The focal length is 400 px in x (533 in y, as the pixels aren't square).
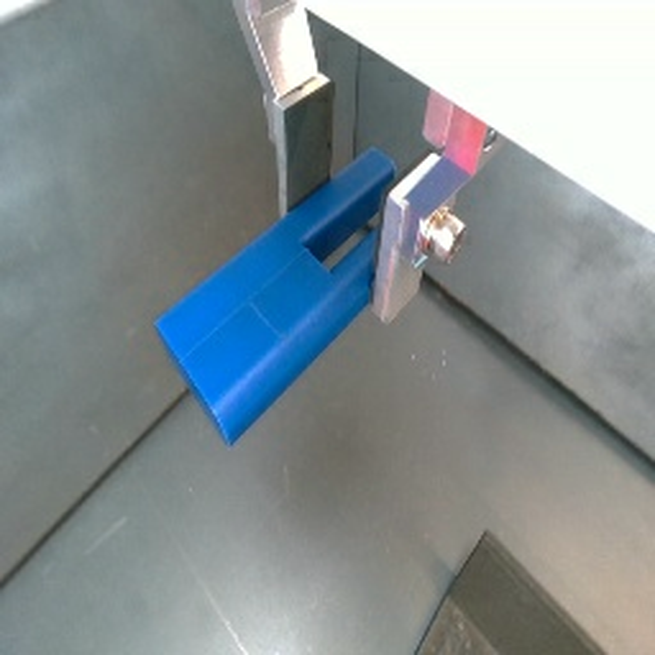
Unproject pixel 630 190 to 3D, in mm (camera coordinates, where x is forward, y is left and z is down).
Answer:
(62, -48, -16)

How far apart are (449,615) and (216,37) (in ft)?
1.118

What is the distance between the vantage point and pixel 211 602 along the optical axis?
9.85 inches

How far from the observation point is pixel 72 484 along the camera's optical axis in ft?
0.887

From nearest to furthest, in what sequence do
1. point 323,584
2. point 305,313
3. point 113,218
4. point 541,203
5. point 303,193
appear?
1. point 305,313
2. point 303,193
3. point 323,584
4. point 113,218
5. point 541,203

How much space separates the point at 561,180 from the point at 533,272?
2.11 inches

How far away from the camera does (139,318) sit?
28.6cm

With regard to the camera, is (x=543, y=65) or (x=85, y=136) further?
(x=85, y=136)

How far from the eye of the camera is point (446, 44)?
0.074 m

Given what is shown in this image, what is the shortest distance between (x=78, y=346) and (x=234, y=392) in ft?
0.677

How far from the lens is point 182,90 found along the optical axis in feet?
0.960

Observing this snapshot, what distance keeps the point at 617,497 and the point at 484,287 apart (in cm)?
14.1

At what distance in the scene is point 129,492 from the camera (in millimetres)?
281

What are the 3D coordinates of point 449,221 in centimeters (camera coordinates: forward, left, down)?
(11.2, -3.6, -2.3)

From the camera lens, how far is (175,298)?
0.978 ft

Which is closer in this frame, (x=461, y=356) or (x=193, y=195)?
(x=193, y=195)

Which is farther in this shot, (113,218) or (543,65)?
(113,218)

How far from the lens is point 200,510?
27.5cm

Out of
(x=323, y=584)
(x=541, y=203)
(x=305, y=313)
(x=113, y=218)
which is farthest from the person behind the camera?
(x=541, y=203)

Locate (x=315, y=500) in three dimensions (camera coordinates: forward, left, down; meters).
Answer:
(0.276, 0.003, 0.088)

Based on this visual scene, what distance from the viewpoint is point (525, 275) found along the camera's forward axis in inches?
12.09

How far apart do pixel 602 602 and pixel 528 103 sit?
273 millimetres

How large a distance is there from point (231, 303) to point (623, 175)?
10.1 cm
